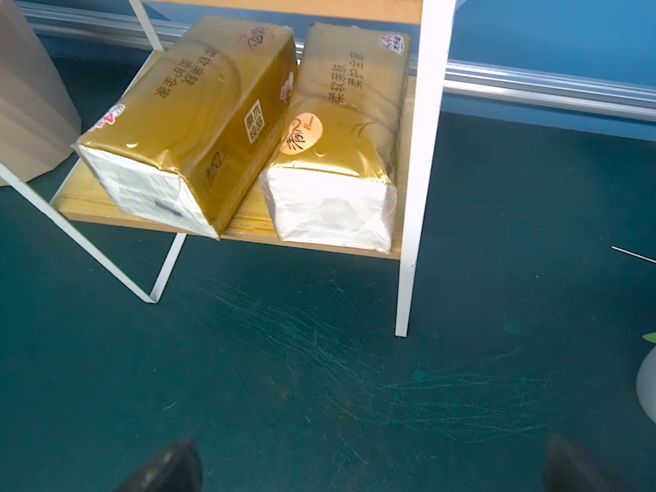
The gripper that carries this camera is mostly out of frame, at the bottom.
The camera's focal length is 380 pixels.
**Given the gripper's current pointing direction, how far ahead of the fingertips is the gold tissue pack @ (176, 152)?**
0.171 m

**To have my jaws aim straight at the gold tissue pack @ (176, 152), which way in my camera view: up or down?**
up

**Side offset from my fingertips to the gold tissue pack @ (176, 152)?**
0.117 m to the left

